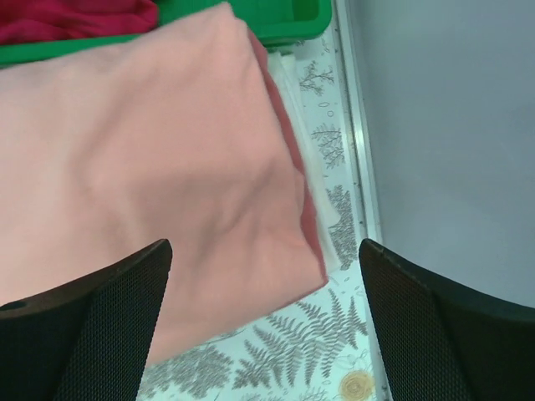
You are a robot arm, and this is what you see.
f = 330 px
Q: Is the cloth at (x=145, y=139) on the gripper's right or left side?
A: left
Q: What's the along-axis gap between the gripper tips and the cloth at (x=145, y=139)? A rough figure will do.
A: 10 cm
